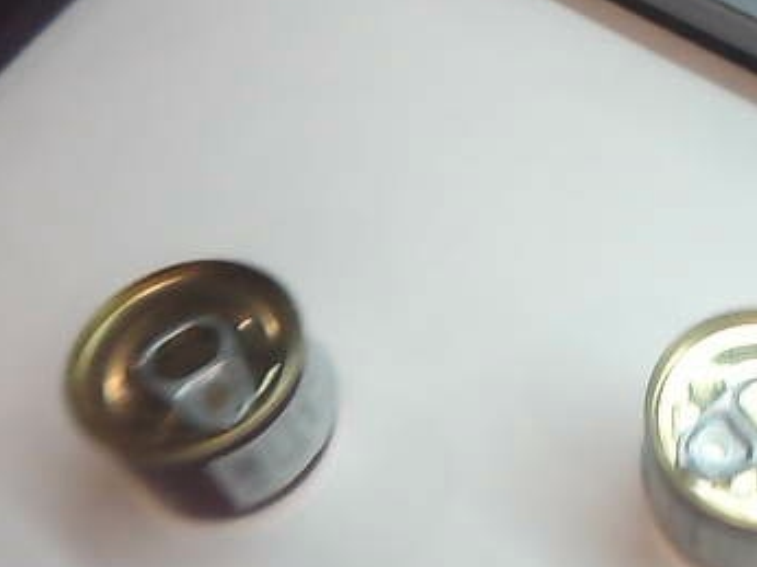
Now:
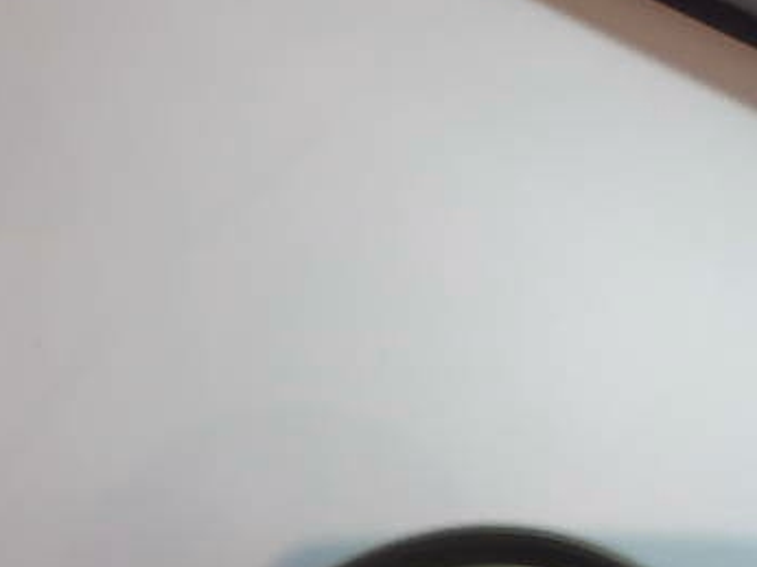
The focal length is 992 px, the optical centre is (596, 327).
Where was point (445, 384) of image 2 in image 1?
[709, 291]
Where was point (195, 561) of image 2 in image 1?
[596, 361]
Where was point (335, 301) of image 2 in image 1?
[651, 251]
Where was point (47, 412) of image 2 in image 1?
[515, 294]
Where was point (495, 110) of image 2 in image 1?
[727, 163]
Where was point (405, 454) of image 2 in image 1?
[692, 321]
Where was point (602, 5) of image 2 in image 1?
out of view
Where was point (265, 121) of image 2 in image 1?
[606, 164]
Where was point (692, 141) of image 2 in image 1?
out of view
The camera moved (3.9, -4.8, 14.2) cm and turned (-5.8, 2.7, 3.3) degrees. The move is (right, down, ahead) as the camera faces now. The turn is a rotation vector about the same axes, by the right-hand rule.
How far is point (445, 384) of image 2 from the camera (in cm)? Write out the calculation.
Match in image 1: (709, 291)
Lens distortion: small
Corrected for the turn = (709, 291) rotated by (5.8, -2.7, -3.3) degrees = (657, 185)
Disparity in x = 657 - 445 = 212 px
Pixels from centre = 657 - 596 = 61 px
Depth = (focal length · move right - pixels from centre · move ahead) / disparity = (992 · 3.9 - 61 · 14.2) / 212 = (3868.8 - 866.2) / 212 = 3002.6 / 212 = 14.2 cm
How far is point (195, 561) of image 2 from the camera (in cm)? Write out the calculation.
Match in image 1: (596, 361)
Lens distortion: small
Corrected for the turn = (596, 361) rotated by (5.8, -2.7, -3.3) degrees = (548, 262)
Disparity in x = 548 - 195 = 353 px
Pixels from centre = 548 - 596 = -48 px
Depth = (focal length · move right - pixels from centre · move ahead) / disparity = (992 · 3.9 - (-48) · 14.2) / 353 = (3868.8 - (-681.6)) / 353 = 4550.4 / 353 = 12.9 cm
